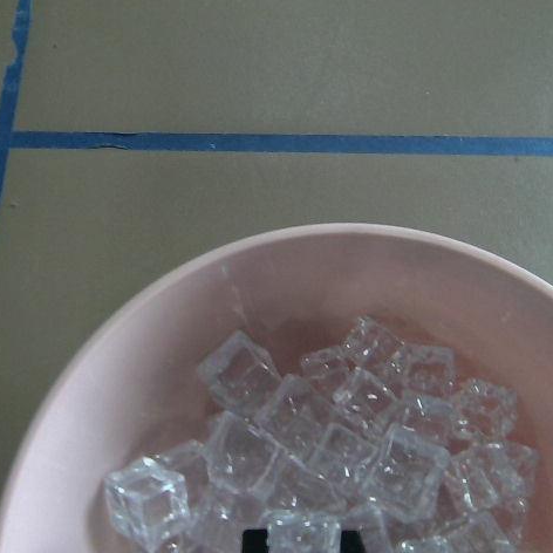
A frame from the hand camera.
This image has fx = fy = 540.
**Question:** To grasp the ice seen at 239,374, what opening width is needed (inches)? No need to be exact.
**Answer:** around 1 in

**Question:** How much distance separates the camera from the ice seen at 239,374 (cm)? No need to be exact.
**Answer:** around 22 cm

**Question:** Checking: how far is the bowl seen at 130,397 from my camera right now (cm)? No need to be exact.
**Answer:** around 19 cm

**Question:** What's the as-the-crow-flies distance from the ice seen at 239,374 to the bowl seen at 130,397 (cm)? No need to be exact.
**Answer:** around 4 cm

